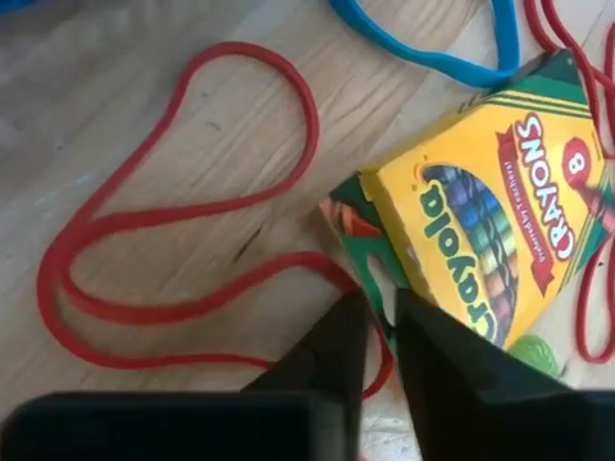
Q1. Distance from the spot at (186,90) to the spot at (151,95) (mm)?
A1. 7 millimeters.

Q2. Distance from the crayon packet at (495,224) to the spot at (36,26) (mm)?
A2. 115 millimeters.

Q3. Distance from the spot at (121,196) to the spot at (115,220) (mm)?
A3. 5 millimeters.

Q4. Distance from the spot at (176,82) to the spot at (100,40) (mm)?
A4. 15 millimeters.

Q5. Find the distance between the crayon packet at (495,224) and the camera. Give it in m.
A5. 0.117 meters.

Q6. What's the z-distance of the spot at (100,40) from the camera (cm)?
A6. 8.2 centimeters.

